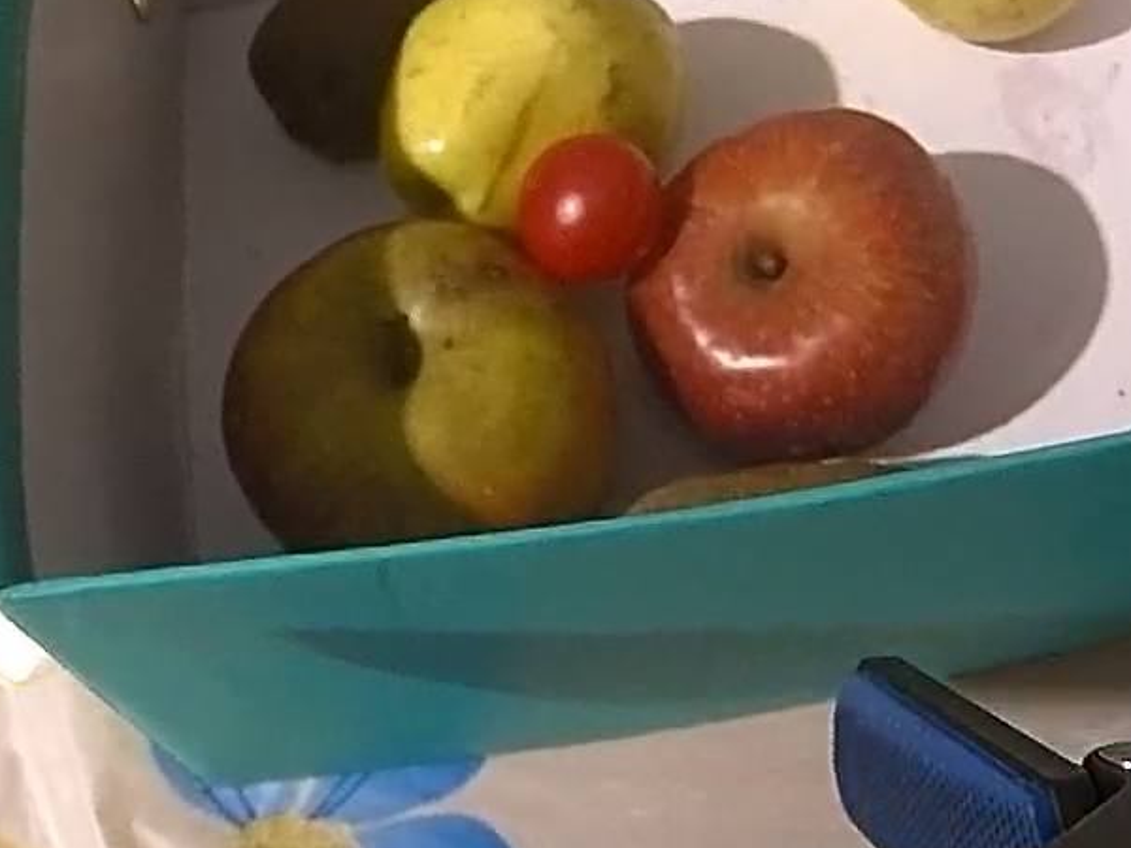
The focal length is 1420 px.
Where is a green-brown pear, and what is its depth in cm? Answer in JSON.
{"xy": [415, 387], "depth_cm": 23.4}
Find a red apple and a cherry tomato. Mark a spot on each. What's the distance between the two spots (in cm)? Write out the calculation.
Red apple: at (802, 283), depth ≈ 24.1 cm
Cherry tomato: at (589, 212), depth ≈ 24.8 cm
Offset across the image ≈ 3.9 cm
Depth offset = 24.8 - 24.1 = 0.7 cm
Straight-line distance = sqrt(offset across the image^2 + depth offset^2) = sqrt(3.9^2 + 0.7^2) = 4.0 cm
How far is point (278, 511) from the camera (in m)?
0.237
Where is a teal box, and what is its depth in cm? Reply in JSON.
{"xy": [754, 613], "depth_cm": 19.3}
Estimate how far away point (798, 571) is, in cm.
17.9
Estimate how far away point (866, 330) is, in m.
0.234
